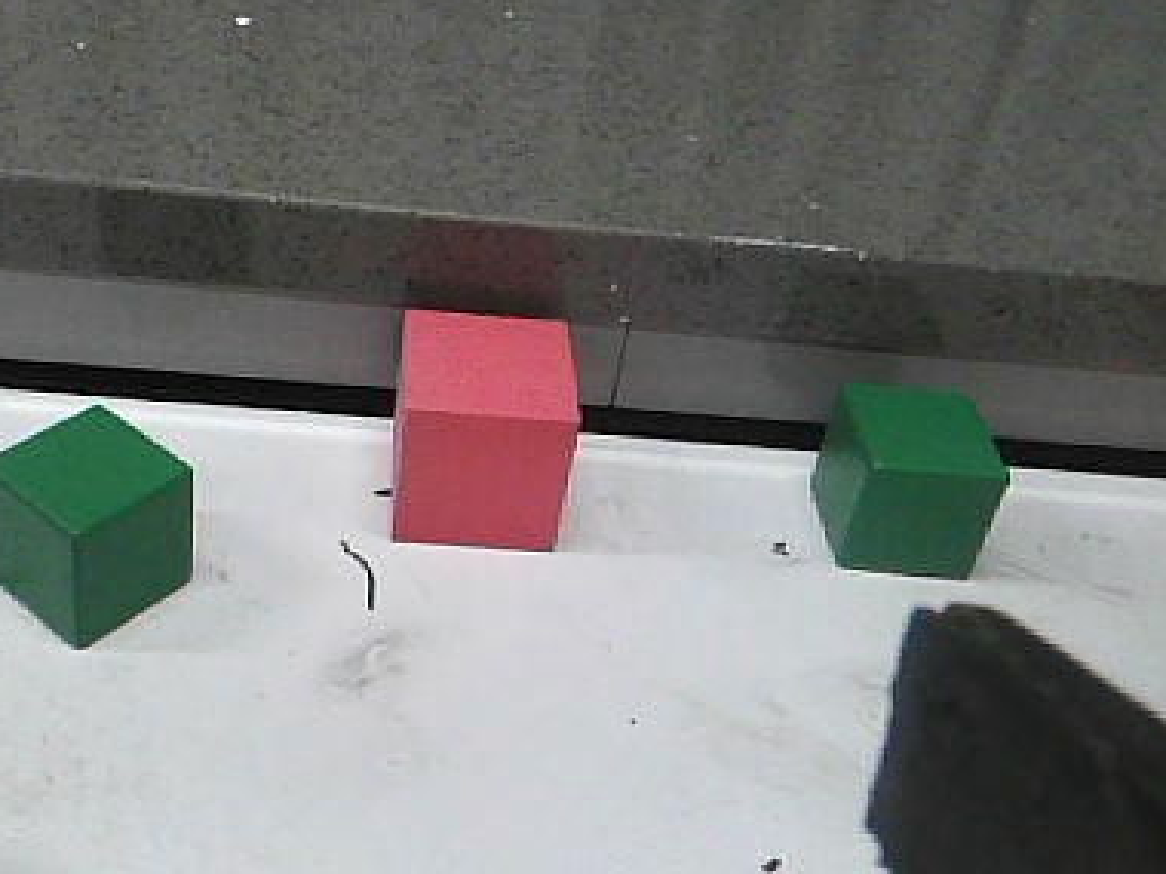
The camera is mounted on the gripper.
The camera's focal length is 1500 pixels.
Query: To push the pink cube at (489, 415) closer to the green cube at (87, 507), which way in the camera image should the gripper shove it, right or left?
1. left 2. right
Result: 1.
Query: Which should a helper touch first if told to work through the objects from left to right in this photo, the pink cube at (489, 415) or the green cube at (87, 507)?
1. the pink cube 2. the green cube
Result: 2.
